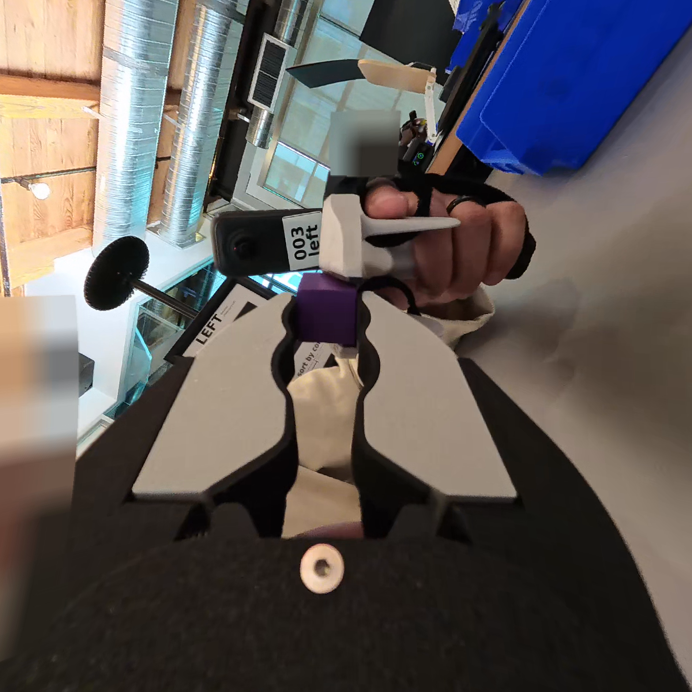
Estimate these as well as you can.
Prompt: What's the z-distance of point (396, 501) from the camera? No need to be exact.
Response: roughly 7cm

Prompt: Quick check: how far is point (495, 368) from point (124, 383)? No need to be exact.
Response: roughly 431cm

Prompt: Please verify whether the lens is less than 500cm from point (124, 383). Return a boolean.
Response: true

